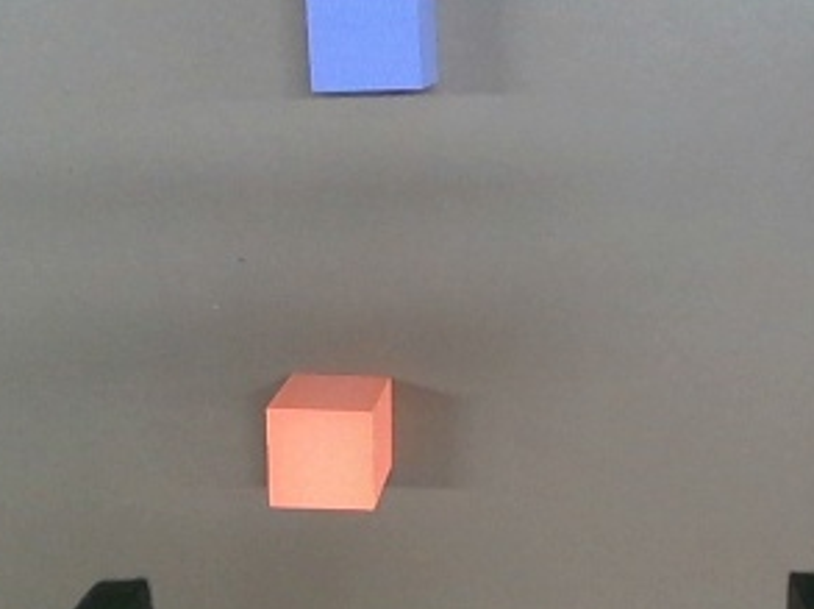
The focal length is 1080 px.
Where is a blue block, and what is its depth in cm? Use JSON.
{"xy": [373, 23], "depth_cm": 56.6}
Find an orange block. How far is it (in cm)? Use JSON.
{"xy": [329, 421], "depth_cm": 61.3}
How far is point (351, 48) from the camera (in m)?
0.57
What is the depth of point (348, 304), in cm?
66.1
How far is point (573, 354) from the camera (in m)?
0.66
